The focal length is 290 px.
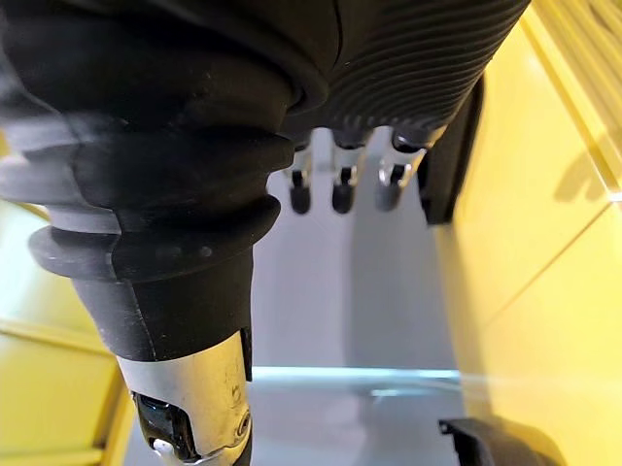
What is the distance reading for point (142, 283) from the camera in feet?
0.197

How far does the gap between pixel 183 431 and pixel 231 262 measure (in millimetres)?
53

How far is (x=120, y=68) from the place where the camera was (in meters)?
0.043

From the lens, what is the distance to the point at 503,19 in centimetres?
6.9

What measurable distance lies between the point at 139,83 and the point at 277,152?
0.101ft

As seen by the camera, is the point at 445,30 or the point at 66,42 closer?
the point at 66,42

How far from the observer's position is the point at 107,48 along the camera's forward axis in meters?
0.042

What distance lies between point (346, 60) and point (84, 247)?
7.1 cm

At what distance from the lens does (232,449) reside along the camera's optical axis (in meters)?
0.093

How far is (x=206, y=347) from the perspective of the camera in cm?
7.5

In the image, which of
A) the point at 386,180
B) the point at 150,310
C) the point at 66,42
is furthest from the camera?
the point at 386,180

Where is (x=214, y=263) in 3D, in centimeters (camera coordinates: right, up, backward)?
(-1.8, -0.4, -6.1)

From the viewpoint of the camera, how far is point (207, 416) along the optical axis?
84 millimetres

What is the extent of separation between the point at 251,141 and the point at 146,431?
8.3 cm

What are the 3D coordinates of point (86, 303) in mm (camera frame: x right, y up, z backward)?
(-49, -13, -66)

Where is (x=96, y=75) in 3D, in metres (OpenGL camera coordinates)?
(-0.030, 0.025, -0.043)

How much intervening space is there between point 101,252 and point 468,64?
99mm

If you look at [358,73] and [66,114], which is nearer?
[66,114]

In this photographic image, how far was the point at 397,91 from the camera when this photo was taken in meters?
0.085

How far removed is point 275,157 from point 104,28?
37 mm

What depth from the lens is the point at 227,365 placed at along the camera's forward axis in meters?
0.082

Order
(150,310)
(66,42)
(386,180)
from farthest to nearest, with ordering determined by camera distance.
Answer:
(386,180) > (150,310) > (66,42)

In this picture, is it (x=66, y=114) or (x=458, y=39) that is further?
(x=458, y=39)
